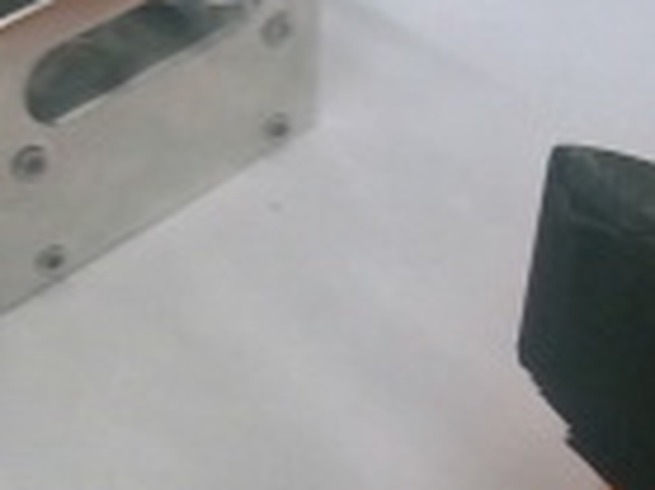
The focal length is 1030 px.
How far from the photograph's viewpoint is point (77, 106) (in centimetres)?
21.9

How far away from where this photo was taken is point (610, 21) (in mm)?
312

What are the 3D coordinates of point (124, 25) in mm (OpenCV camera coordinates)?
(-46, -50, 229)

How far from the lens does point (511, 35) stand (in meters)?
0.309

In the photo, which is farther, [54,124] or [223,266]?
[223,266]

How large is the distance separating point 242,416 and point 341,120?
0.099 m

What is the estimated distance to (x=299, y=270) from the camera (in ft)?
0.808

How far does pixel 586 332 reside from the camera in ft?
0.331

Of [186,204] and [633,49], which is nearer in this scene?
[186,204]

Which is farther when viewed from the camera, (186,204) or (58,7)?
(186,204)

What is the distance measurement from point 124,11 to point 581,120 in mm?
129

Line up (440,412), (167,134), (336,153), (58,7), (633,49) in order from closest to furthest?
(58,7) < (440,412) < (167,134) < (336,153) < (633,49)

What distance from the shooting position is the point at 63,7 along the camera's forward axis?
0.198 metres

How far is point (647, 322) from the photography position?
0.309 ft

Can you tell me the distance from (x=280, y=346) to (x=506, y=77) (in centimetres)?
11.0

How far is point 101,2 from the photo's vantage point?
204 mm

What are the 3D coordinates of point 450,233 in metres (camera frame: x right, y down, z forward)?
(0.027, -0.003, 0.255)

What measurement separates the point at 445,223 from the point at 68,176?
9.1 centimetres

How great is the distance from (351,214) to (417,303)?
31mm

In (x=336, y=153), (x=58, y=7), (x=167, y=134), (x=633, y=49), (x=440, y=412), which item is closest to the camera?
(x=58, y=7)

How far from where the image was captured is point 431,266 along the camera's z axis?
0.248 m

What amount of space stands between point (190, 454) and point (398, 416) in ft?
0.141

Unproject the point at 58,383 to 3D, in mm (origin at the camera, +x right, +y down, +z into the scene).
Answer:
(-59, 31, 221)
